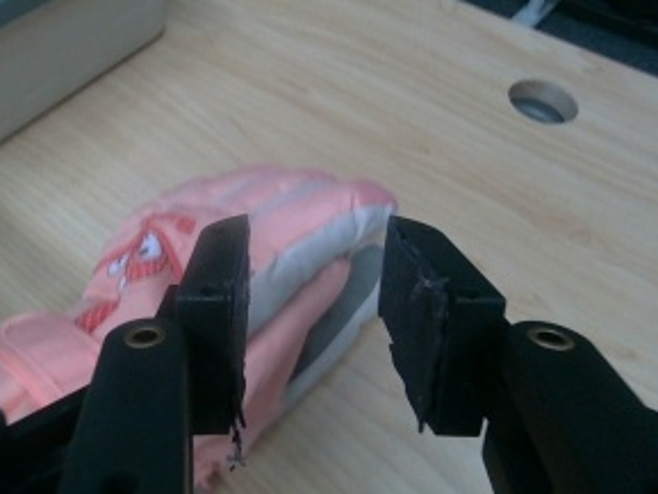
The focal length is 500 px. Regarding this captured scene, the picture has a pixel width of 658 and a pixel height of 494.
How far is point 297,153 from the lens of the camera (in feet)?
1.07

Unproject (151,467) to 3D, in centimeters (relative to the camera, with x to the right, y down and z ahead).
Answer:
(-1.8, 2.2, 4.7)

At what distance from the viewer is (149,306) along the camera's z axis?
0.560ft

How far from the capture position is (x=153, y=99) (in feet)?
1.11

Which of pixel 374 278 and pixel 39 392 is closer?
pixel 39 392

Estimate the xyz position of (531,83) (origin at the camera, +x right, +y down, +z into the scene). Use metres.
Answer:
(0.153, -0.126, 0.397)

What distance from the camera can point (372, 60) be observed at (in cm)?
39.1

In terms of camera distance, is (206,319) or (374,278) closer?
(206,319)

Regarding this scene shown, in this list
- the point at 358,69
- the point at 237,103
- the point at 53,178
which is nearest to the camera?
the point at 53,178

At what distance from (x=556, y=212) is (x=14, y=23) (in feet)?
1.12

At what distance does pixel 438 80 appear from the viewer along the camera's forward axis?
385 millimetres

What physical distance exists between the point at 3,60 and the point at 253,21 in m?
0.20

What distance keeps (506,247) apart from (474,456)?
0.405 feet

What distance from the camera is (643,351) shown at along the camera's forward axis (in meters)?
0.28

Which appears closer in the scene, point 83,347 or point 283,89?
point 83,347

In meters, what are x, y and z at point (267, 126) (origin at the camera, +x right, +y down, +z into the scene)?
(-0.043, -0.083, 0.338)

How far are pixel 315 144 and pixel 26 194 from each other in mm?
186

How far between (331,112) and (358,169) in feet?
0.18

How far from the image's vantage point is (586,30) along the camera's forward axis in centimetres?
157.3

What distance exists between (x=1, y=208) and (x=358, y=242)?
0.722 ft

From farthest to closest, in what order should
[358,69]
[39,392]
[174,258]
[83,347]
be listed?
[358,69] → [174,258] → [83,347] → [39,392]

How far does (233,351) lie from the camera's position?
7.5 centimetres

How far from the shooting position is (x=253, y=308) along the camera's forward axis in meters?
0.17
